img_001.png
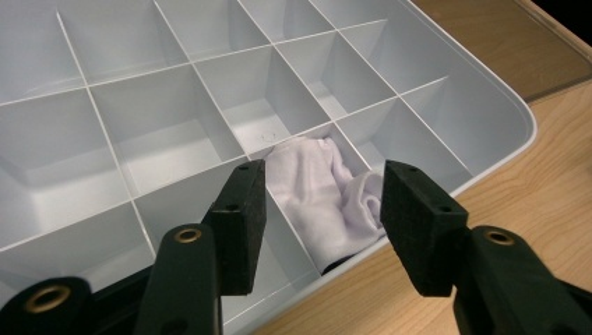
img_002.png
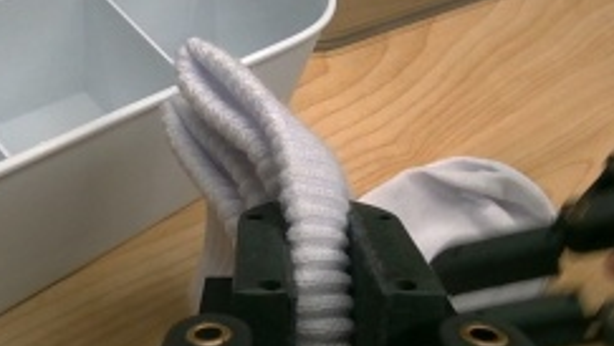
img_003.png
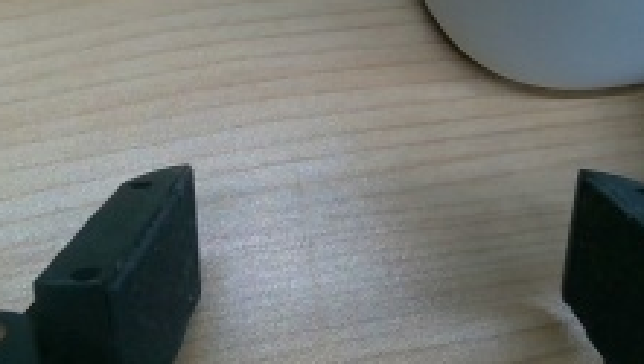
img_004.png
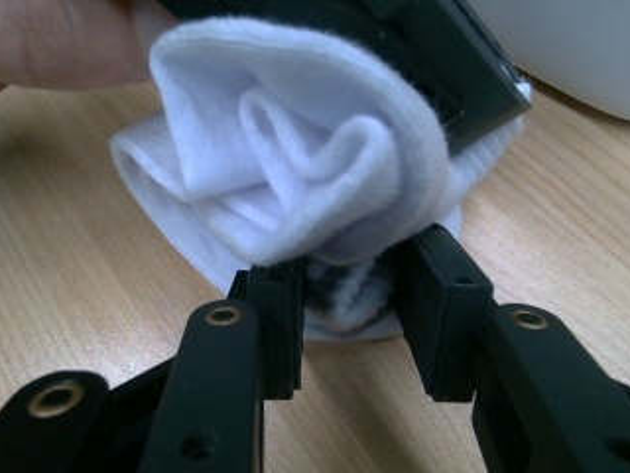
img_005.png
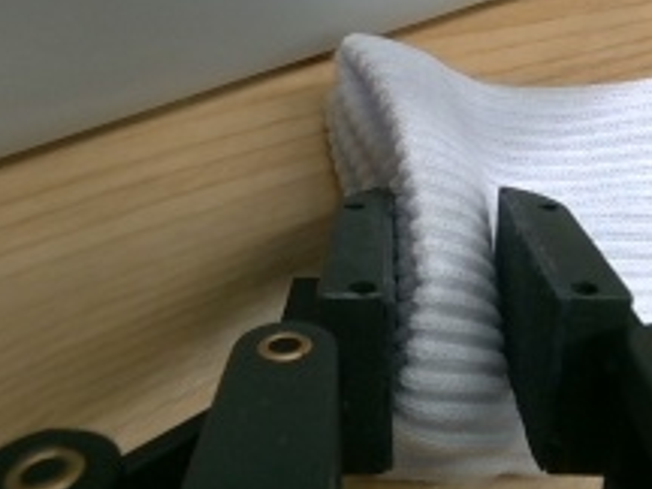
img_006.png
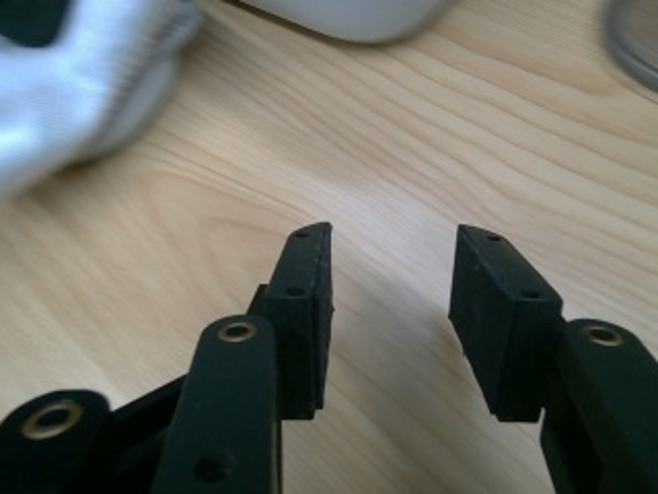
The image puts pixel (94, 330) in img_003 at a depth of 7.6 cm.
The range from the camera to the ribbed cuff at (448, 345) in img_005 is 9.6 cm.
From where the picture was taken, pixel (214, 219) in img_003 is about 16.7 cm away.
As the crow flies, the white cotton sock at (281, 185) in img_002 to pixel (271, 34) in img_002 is 19.1 cm.
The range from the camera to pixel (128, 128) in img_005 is 16.6 cm.
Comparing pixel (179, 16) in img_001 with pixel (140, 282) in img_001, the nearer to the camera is pixel (140, 282) in img_001.
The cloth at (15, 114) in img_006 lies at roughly 13.8 cm from the camera.
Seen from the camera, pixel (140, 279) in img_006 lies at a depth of 13.3 cm.
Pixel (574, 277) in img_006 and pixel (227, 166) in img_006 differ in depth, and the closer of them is pixel (574, 277) in img_006.
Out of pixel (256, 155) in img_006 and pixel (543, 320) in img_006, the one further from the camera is pixel (256, 155) in img_006.
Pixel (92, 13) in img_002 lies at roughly 27.3 cm from the camera.
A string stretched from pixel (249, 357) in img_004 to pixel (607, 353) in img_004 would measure 9.4 cm.
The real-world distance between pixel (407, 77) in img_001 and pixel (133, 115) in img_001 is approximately 26.3 cm.
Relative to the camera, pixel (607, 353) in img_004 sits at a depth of 10.5 cm.
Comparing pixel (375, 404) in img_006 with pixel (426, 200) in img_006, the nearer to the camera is pixel (375, 404) in img_006.
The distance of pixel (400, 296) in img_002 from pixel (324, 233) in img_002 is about 2.7 cm.
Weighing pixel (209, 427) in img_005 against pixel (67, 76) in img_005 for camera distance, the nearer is pixel (209, 427) in img_005.
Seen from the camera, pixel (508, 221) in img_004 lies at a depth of 12.3 cm.
